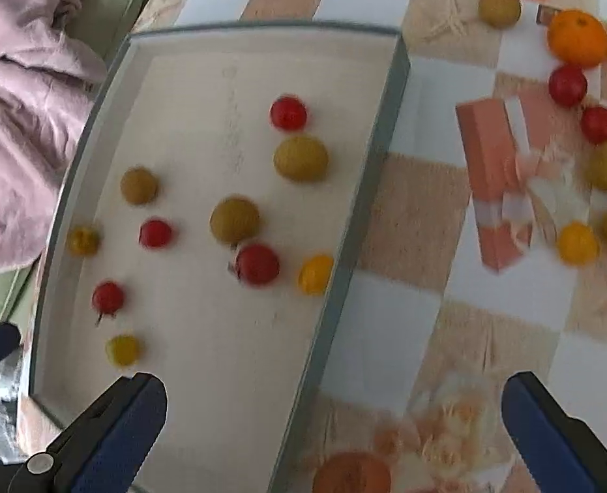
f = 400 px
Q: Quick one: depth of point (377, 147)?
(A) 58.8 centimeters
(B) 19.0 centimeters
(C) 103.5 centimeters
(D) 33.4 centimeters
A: (B)
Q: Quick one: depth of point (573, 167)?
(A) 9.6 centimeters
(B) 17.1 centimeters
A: (B)
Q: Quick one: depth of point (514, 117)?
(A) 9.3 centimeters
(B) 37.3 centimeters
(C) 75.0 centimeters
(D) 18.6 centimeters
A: (D)
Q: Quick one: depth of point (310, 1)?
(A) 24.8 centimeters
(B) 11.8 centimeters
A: (A)
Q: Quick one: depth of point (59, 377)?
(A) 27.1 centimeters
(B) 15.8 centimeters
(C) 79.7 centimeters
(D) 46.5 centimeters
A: (A)
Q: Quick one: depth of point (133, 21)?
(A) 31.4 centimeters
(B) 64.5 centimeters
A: (B)
